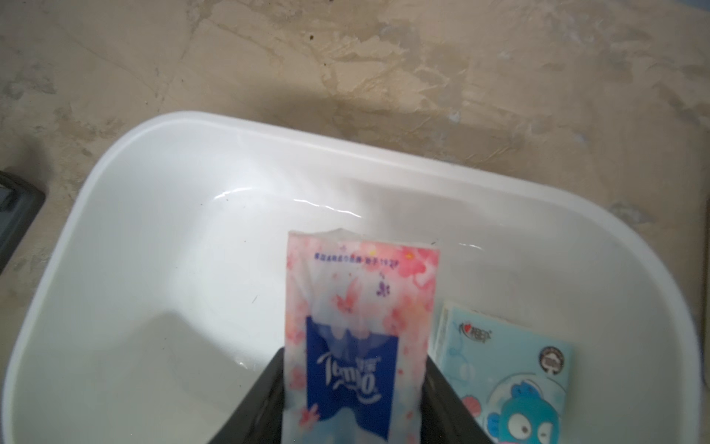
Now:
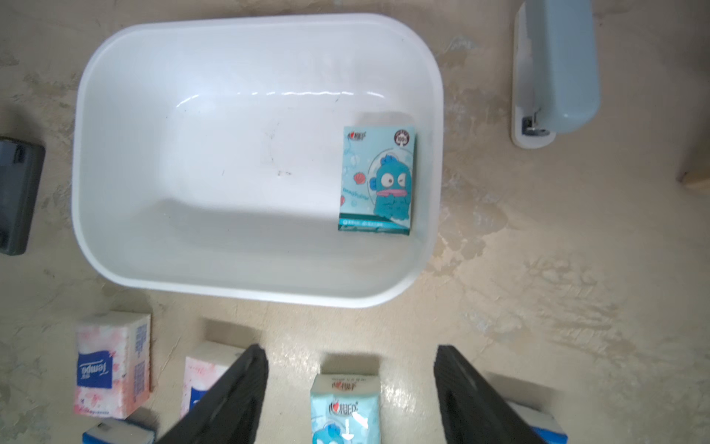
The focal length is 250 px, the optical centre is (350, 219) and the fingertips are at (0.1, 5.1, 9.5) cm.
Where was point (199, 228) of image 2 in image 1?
[200, 370]
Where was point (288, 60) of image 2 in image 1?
[393, 195]
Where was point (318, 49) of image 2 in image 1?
[451, 201]
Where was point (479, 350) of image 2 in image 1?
out of view
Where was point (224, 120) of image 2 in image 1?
[274, 228]
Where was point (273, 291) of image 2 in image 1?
out of view
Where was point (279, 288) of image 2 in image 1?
out of view
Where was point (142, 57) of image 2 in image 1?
[195, 144]
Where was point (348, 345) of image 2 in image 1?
out of view
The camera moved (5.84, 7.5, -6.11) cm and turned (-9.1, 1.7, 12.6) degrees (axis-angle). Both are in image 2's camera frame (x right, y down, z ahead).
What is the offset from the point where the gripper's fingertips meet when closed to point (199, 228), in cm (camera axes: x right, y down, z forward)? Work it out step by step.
In image 1: (200, 370)
Lens distortion: small
Corrected for the turn = (200, 370) rotated by (9.1, -1.7, -12.6) degrees = (233, 349)
Parallax in y = 349 - 228 = 121 px
Pixels from centre = 349 - 219 = 130 px
Depth = (focal length * move down - pixels from centre * move ahead) / parallax = (250 * 7.5 - 130 * (-6.11)) / 121 = (1875 - (-794.3)) / 121 = 2669.3 / 121 = 22.1 cm
Right of the camera = (x - centre x) * depth / focal length = (199 - 350) * 22.1 / 250 = -13.3 cm
Down from the camera = (y - centre y) * depth / focal length = (228 - 219) * 22.1 / 250 = 0.8 cm
From the fingertips = (right, down, depth) - fingertips = (-13.3, 0.8, 22.1) - (0.1, 5.1, 9.5) = (-13.4, -4.3, 12.6) cm
If I closed now, would that point be between the fingertips? no
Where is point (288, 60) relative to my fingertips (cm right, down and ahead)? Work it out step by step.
In image 1: (393, 195)
Lens distortion: small
Corrected for the turn = (393, 195) rotated by (9.1, -1.7, -12.6) degrees = (376, 146)
Parallax in x = 376 - 288 = 88 px
Pixels from centre = 376 - 350 = 26 px
Depth = (focal length * move right - pixels from centre * move ahead) / parallax = (250 * 5.84 - 26 * (-6.11)) / 88 = (1460 - (-158.86)) / 88 = 1618.86 / 88 = 18.4 cm
Right of the camera: about -4.6 cm
Down from the camera: about -10.9 cm
From the fingertips = (right, down, depth) - fingertips = (-4.6, -10.9, 18.4) - (0.1, 5.1, 9.5) = (-4.7, -16.0, 8.9) cm
If I closed now, would that point be between the fingertips? no
